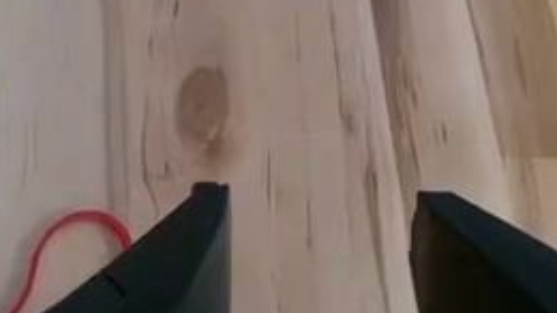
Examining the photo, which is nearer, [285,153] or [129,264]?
[129,264]

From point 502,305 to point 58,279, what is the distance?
132 mm

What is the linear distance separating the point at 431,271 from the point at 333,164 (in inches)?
4.97

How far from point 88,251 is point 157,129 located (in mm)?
40

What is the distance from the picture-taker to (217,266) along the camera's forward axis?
0.088m

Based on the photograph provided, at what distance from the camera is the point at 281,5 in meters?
0.234

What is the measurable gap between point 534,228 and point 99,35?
0.518 feet

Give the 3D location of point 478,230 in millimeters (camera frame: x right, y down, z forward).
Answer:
(25, 9, 87)

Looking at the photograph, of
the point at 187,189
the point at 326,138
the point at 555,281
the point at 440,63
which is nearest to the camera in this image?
the point at 555,281

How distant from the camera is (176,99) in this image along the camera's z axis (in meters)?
0.208

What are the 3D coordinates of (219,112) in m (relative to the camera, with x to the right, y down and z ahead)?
(-0.018, -0.014, 0.211)

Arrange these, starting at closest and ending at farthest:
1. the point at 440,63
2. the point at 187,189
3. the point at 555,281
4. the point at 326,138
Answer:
the point at 555,281 < the point at 187,189 < the point at 326,138 < the point at 440,63

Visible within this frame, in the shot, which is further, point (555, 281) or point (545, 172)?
point (545, 172)

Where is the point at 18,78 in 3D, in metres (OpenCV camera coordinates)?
(-0.073, -0.022, 0.191)

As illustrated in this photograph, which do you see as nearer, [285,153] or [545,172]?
[285,153]

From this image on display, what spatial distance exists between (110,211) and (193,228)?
10.7cm

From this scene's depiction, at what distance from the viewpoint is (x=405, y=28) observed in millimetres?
251

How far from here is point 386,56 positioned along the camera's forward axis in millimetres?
244

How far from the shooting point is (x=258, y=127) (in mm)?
215

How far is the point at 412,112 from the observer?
9.40 inches

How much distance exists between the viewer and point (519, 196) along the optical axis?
24.4 cm

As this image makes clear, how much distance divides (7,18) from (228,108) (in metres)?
0.070

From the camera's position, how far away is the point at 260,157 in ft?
0.693
